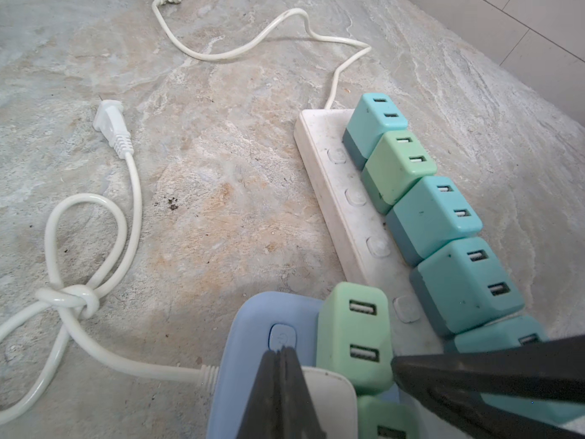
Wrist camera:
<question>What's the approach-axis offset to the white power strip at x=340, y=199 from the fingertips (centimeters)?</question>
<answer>12.2 cm</answer>
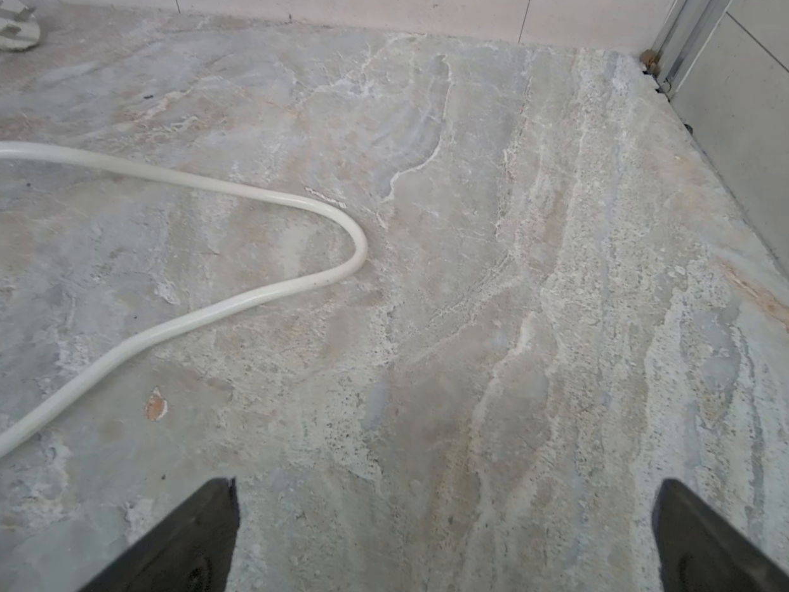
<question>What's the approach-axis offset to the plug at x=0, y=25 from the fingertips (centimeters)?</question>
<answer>27.0 cm</answer>
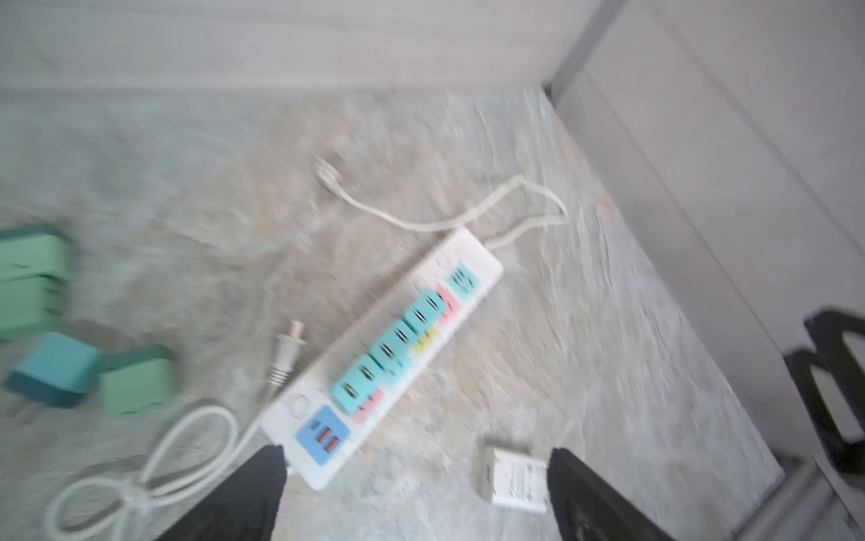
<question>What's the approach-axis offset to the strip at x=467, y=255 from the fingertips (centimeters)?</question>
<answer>28.4 cm</answer>
